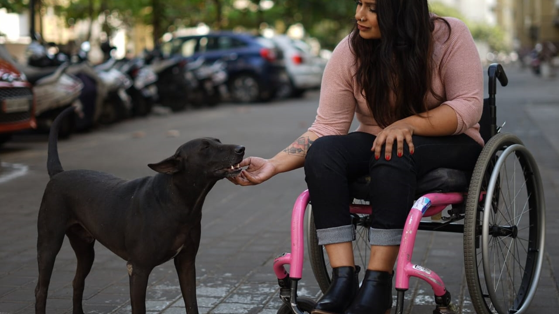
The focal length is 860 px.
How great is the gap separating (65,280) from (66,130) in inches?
323

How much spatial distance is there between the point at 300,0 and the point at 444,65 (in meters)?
22.8

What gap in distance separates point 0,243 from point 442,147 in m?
3.46

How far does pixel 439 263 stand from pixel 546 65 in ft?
98.8

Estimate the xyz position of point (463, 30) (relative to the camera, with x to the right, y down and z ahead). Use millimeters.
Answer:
(805, -555, 3759)

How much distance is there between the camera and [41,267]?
12.4ft

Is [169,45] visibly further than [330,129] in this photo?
Yes

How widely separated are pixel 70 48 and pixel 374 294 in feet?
46.8

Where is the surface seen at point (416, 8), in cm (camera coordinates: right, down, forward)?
(58, -63, 362)

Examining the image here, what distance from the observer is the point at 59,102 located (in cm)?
1195

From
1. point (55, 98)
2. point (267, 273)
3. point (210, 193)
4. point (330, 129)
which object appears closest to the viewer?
point (330, 129)

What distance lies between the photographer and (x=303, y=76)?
21.5m

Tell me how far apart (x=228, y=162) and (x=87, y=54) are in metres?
11.0

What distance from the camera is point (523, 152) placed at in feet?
12.8

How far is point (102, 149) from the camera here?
447 inches

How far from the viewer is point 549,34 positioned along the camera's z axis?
1888 inches

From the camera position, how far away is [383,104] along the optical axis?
3701mm

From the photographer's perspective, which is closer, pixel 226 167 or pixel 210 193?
pixel 226 167

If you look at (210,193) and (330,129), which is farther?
(210,193)

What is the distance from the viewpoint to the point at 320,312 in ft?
10.9

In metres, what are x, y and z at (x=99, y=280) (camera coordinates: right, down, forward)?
(-1.00, 0.69, 4.83)

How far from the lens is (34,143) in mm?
12211

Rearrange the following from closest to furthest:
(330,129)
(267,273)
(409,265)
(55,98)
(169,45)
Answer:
(409,265)
(330,129)
(267,273)
(55,98)
(169,45)
